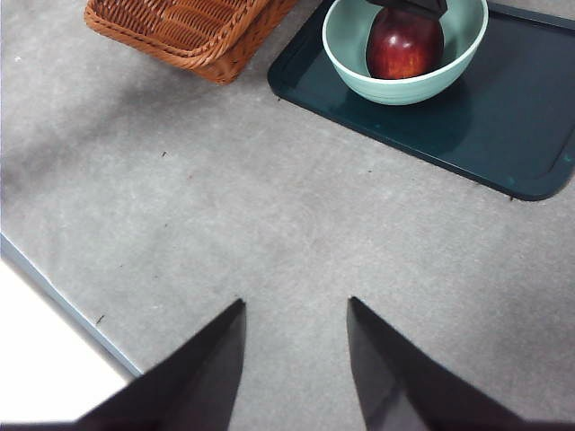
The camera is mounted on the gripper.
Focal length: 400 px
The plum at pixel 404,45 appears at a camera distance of 300 millimeters.
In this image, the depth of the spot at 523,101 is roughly 314 millimeters.
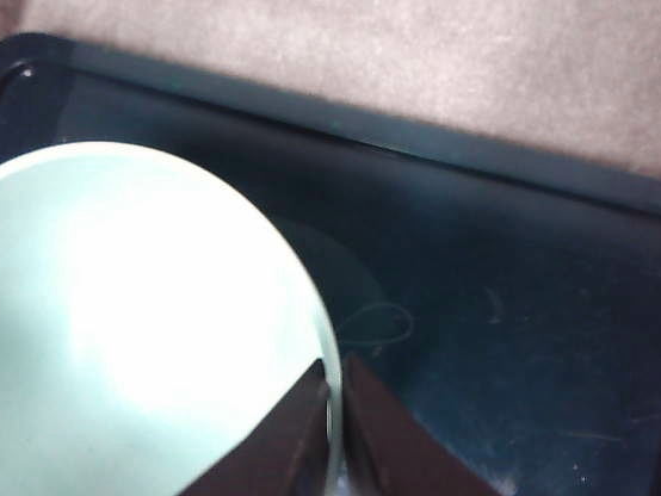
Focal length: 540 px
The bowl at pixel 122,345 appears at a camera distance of 163 millimeters.
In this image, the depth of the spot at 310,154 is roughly 177 millimeters.
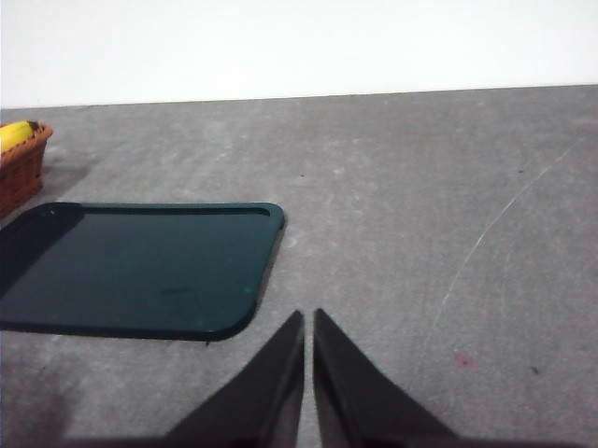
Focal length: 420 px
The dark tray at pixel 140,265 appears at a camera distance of 344 millimeters.
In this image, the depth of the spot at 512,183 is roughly 416 millimeters.
